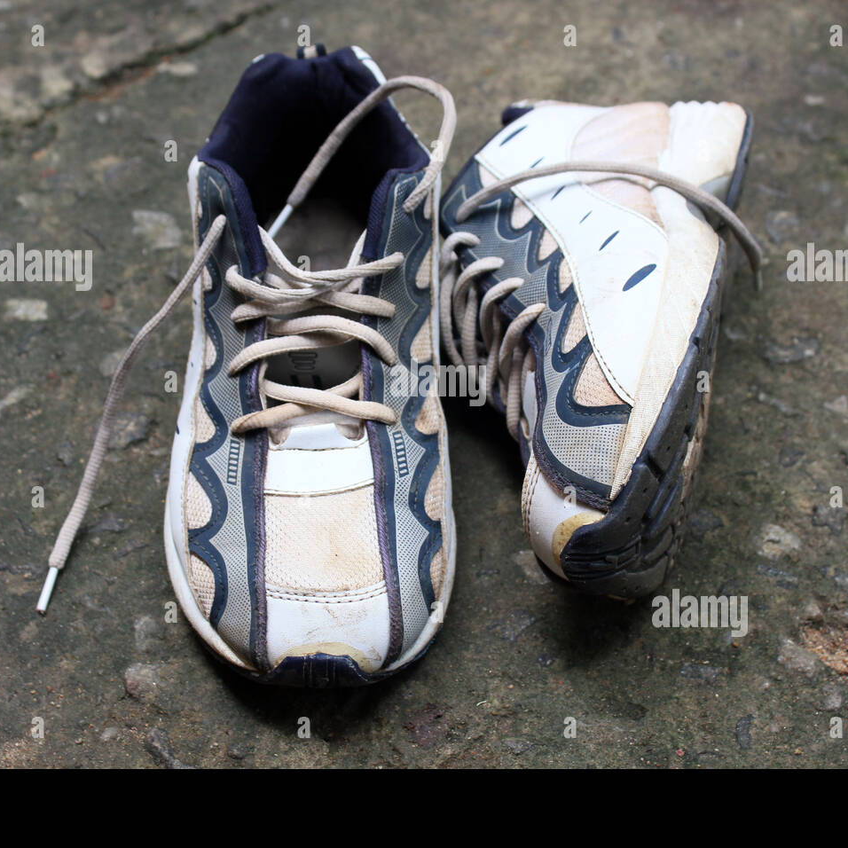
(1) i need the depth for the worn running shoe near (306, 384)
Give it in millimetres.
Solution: 729
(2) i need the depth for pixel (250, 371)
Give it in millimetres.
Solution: 701
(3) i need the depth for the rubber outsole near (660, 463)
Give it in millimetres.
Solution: 638
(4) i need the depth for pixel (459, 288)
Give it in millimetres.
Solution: 740
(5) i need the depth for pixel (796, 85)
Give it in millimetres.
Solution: 914
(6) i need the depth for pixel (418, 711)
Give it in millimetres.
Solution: 677
